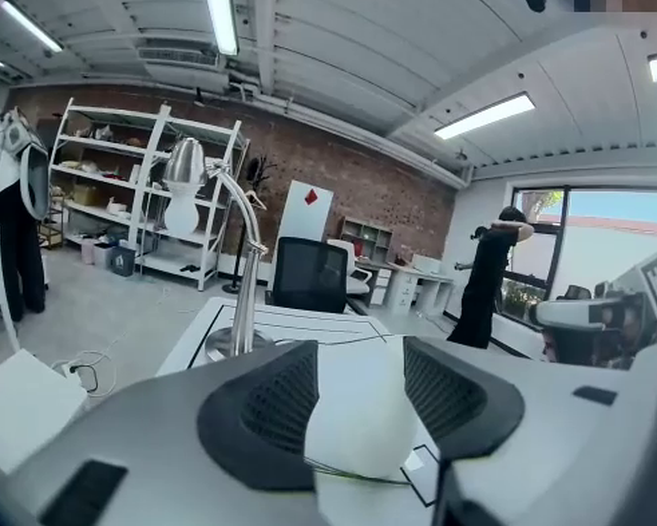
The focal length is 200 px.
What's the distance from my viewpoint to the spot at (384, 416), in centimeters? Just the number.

32.5

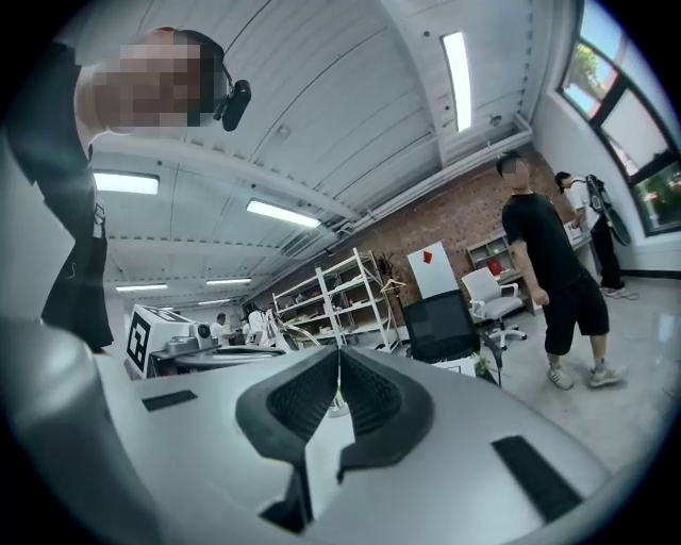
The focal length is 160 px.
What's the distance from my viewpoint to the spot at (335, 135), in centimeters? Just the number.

150.3

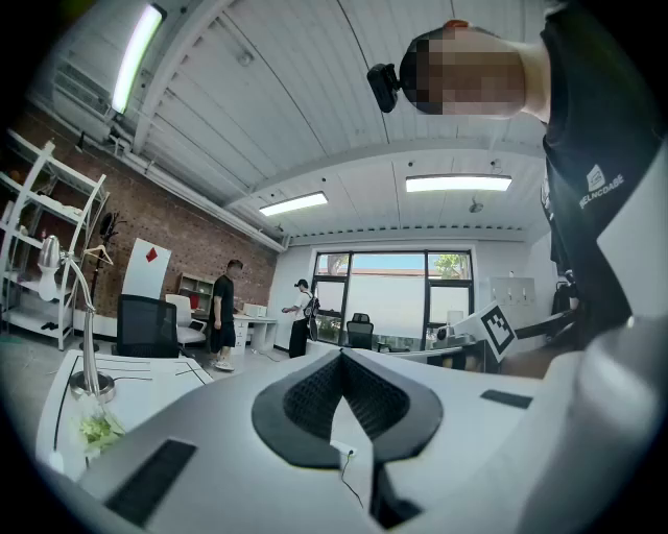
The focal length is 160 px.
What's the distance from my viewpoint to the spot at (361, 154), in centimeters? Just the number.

146.0

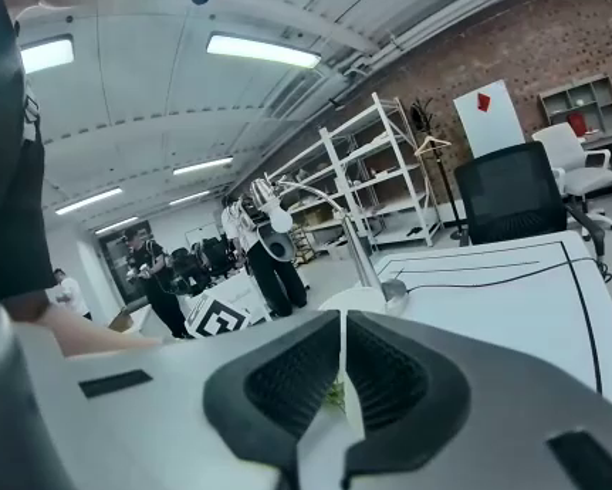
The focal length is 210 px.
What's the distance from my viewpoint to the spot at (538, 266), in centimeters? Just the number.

29.2

